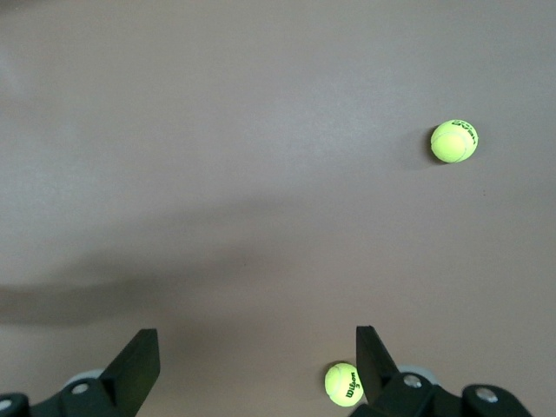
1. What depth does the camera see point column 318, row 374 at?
It's about 62.9cm away.
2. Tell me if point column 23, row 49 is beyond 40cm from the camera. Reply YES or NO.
YES
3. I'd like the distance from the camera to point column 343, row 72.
That's 55.0cm.
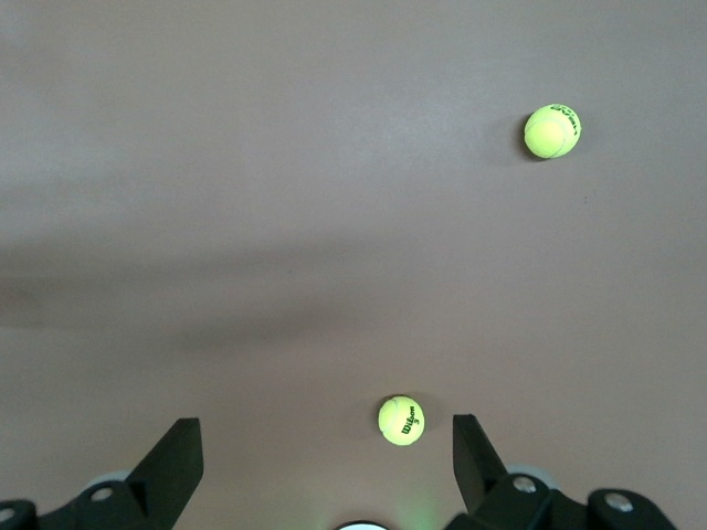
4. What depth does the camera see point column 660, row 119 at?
It's about 57.9cm away.
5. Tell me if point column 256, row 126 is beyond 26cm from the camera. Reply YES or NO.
YES
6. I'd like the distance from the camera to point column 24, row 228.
That's 61.5cm.
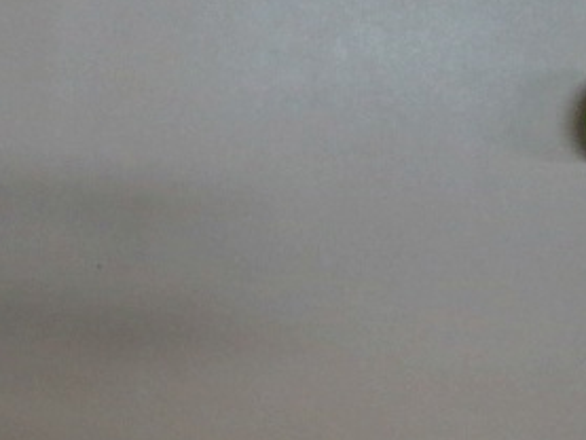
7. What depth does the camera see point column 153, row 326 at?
It's about 61.6cm away.
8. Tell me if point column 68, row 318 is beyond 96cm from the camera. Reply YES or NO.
NO
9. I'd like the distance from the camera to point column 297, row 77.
That's 59.5cm.
